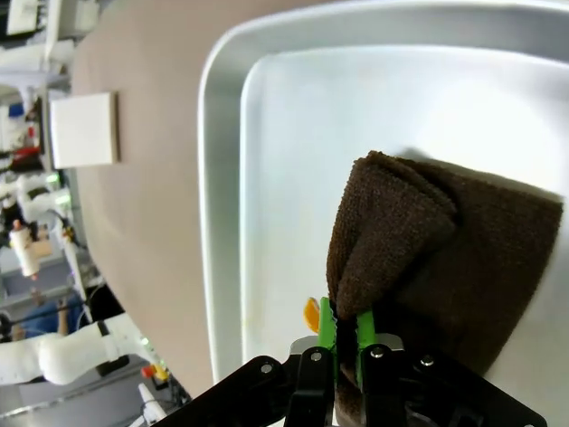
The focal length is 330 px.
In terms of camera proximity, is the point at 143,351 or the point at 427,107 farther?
the point at 143,351

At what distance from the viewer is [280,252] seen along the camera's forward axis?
0.712 feet

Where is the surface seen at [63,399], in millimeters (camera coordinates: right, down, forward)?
(-2179, 1821, 2361)

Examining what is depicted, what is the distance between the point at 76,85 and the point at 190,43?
60.1 centimetres

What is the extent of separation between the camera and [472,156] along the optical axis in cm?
11.9

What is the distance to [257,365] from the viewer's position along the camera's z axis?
96 millimetres

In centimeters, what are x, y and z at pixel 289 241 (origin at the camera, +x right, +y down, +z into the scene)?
(0.3, 1.8, 20.9)

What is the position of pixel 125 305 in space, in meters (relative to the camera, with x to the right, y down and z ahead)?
(-0.330, 0.189, 0.613)

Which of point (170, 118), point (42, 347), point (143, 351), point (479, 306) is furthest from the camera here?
point (143, 351)

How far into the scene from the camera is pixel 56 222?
7.919 ft

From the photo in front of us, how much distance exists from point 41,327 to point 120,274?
206.9 centimetres

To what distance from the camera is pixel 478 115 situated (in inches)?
4.47

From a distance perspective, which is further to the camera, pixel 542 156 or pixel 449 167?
pixel 449 167

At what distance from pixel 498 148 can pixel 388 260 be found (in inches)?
2.51

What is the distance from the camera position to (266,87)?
197 mm

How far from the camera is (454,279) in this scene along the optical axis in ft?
0.395

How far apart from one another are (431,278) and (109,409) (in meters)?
3.419

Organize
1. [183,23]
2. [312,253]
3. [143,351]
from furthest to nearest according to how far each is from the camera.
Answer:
1. [143,351]
2. [183,23]
3. [312,253]

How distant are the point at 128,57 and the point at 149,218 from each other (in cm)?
21.3

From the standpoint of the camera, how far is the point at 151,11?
298 mm

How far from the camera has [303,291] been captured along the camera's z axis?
20.9 cm

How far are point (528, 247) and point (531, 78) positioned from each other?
2.56 inches
